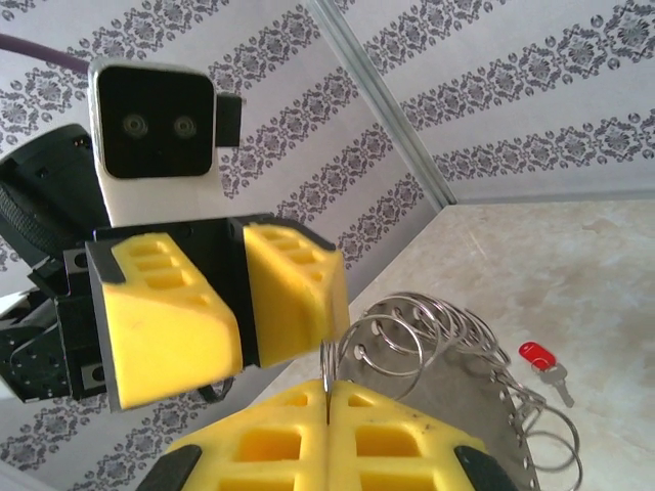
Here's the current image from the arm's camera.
* **distance camera to the red-headed key near <537, 356>:** 437 mm
* **the red-headed key near <537, 356> distance from pixel <108, 74>:** 463 mm
* **measured depth of pixel <61, 473>:** 670 mm
* **depth at pixel <613, 64>:** 487 mm
* **pixel <236, 52> camera depth:** 730 mm
